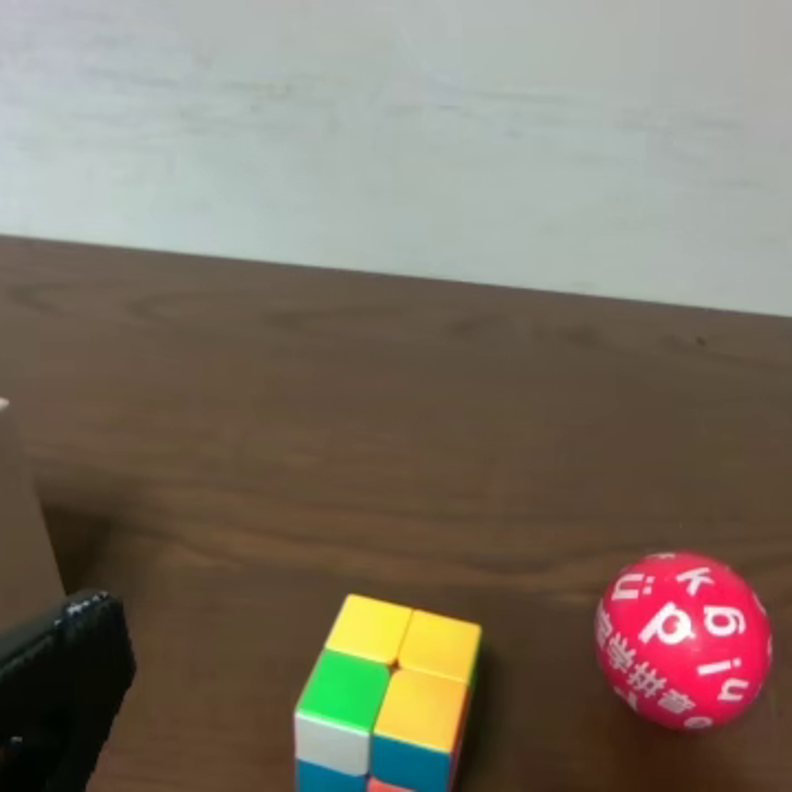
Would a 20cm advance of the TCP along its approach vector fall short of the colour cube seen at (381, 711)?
no
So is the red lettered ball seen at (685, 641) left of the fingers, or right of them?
right
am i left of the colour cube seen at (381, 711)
no
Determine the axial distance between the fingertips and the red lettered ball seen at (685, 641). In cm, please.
11.3cm
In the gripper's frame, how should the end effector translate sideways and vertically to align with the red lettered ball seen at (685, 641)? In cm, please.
right by 7.7cm and down by 10.5cm
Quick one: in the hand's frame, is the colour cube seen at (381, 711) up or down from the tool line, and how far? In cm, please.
down by 10.4cm
